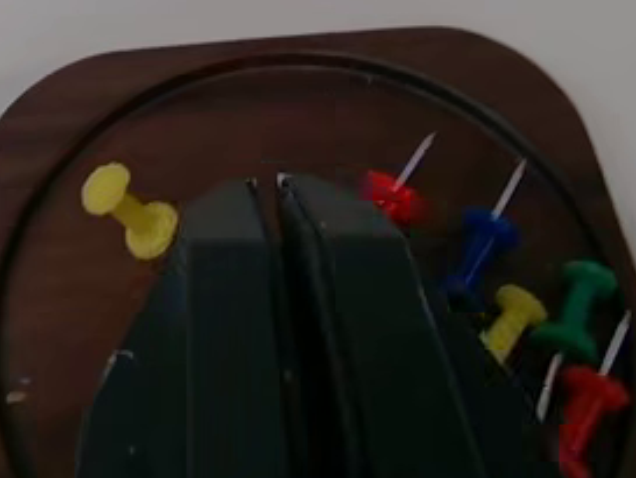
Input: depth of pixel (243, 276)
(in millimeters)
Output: 75 mm
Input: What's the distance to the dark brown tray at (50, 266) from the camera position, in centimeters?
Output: 13.7 cm
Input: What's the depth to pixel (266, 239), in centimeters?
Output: 8.1 cm
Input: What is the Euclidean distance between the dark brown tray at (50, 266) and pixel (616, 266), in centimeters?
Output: 8.5 cm
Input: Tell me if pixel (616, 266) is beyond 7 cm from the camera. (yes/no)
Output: Yes
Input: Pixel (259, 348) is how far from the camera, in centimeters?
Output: 6.9 cm
